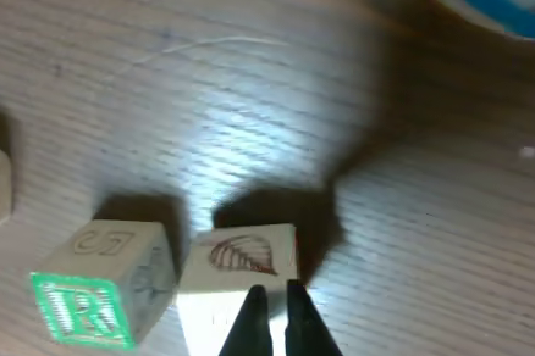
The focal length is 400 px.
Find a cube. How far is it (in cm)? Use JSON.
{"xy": [105, 278], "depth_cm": 11.0}
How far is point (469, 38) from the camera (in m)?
0.090
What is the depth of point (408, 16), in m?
0.091
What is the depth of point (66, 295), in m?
0.116
